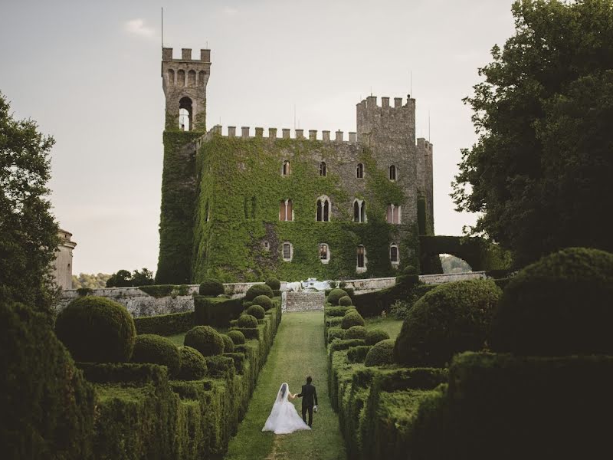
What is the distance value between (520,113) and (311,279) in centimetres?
2284

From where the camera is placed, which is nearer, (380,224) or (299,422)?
(299,422)

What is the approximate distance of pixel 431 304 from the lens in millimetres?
11523

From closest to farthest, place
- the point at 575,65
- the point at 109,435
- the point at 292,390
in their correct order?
1. the point at 109,435
2. the point at 292,390
3. the point at 575,65

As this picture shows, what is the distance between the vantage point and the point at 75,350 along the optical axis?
1165cm

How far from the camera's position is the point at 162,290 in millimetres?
43623

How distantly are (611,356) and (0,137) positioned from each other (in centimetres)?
2578

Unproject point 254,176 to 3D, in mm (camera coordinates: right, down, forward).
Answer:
(-3596, -3702, 52486)

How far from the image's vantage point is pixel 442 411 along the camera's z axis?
24.2ft

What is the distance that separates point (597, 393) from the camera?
6.39 meters

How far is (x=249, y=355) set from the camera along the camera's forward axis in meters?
20.9

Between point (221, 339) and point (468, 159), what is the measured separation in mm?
15100

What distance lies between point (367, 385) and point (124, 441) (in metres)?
5.51

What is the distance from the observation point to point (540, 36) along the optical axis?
27676mm

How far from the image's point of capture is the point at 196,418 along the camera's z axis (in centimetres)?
1266

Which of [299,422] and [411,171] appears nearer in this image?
[299,422]

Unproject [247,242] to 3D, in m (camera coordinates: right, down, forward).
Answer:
(-3.96, 0.85, 51.05)

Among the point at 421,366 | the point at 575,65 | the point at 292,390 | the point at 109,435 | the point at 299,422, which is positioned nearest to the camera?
the point at 109,435

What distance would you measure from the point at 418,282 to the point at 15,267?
1919 cm

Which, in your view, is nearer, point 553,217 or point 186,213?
point 553,217

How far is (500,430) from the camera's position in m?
6.63

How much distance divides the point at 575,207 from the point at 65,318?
53.7 ft

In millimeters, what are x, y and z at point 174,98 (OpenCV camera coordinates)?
(-9856, -9799, 56273)
